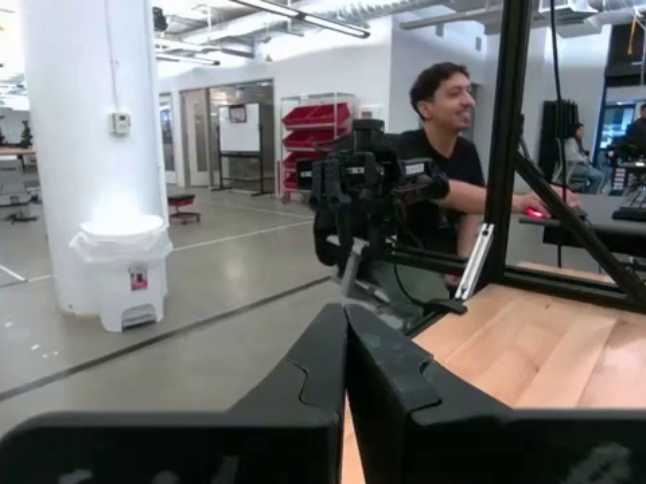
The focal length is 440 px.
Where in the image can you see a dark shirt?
(466, 164)

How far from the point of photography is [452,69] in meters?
1.23

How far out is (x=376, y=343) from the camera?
8.2cm

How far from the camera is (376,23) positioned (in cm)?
530.2

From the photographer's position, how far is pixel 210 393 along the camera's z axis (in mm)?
1908

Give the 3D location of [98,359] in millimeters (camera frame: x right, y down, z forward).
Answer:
(-1136, 597, 2168)

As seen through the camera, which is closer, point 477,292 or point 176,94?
point 477,292

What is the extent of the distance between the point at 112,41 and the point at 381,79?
371.5cm

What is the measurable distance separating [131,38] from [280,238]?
2.50 meters

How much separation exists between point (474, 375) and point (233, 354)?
1917 millimetres

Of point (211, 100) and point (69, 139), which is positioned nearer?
point (69, 139)

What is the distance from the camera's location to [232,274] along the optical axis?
345.8 cm

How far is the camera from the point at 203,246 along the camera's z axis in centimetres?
401.7

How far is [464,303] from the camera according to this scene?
710mm

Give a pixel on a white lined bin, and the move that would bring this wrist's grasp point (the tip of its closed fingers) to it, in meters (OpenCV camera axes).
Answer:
(123,276), offset (-1.125, 0.173, 2.298)

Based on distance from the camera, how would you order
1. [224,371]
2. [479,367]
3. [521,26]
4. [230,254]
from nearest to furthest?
[479,367] → [521,26] → [224,371] → [230,254]

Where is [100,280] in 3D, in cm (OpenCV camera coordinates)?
(-123.9, 21.4, 238.7)

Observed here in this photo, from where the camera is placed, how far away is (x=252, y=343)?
7.781ft

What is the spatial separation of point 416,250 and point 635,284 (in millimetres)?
385
